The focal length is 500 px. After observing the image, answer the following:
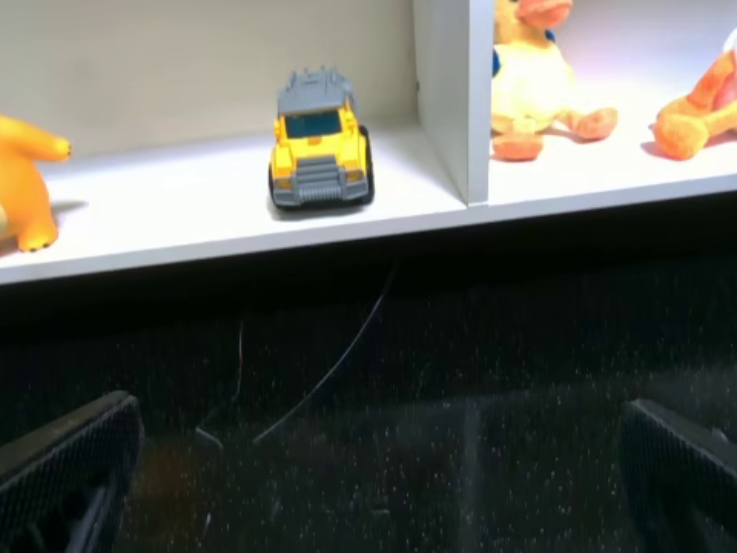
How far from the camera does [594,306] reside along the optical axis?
366mm

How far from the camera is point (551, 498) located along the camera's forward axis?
24.4 cm

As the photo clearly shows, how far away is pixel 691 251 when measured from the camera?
41.4 centimetres

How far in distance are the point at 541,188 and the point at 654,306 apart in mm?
135

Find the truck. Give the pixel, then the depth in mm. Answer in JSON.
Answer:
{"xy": [318, 139], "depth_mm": 287}

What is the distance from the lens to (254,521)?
246 millimetres

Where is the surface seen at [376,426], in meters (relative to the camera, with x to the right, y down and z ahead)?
(0.005, 0.087, 0.290)

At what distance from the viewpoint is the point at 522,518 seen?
0.777 feet

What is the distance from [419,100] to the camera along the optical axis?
0.43 meters

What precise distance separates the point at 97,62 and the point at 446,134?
0.31 metres

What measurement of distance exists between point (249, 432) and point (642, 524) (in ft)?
0.79

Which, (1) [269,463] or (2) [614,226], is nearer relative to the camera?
(1) [269,463]

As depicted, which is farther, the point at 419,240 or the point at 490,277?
the point at 419,240

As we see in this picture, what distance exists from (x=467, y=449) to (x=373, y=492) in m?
0.06

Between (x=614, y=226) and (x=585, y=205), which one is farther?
(x=614, y=226)

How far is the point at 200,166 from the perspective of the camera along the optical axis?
0.40 m

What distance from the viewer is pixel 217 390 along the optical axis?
325 mm

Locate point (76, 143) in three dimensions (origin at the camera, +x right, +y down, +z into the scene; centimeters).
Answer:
(-27.2, -12.4, 44.9)
